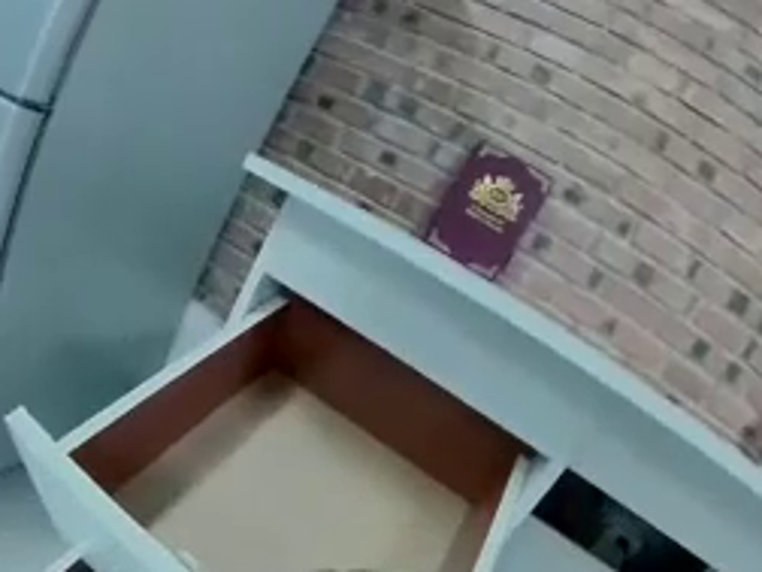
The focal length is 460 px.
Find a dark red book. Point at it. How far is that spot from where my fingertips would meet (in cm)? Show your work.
Where the fingertips would meet: pixel (361, 551), depth ~ 11.0 cm
Dark red book: pixel (494, 198), depth ~ 77.0 cm
Forward = object depth - fingertip depth = 77.0 - 11.0 = 66.0 cm
Right of the fingertips ~ 28.6 cm
Down from the fingertips ~ -30.9 cm
Straight-line distance = sqrt(forward**2 + right**2 + down**2) = sqrt(66.0**2 + 28.6**2 + (-30.9)**2) = 78.3 cm
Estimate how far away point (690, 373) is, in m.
0.716
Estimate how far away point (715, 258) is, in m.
0.680
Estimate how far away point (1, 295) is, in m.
0.555
